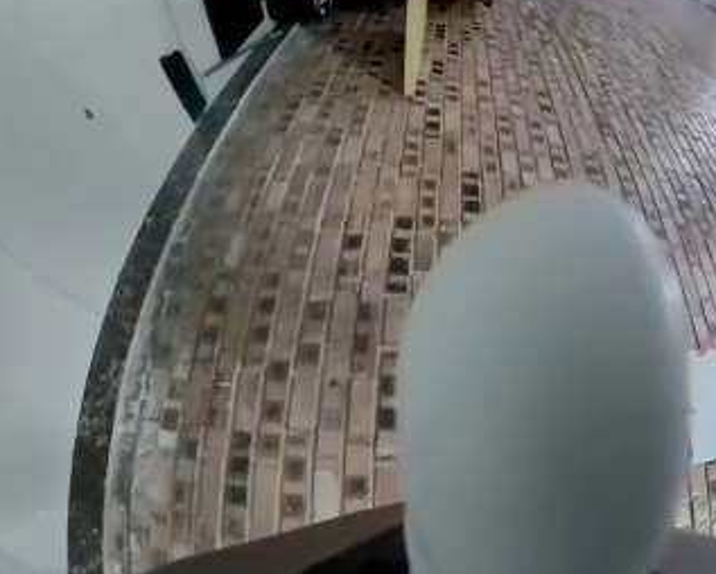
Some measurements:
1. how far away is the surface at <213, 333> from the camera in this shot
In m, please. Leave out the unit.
0.788
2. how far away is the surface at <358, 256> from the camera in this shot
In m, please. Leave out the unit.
0.833
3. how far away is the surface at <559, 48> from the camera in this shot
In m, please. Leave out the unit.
1.324
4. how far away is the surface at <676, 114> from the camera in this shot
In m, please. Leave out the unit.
1.061
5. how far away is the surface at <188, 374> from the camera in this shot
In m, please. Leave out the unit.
0.751
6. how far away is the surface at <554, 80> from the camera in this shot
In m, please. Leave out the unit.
1.171
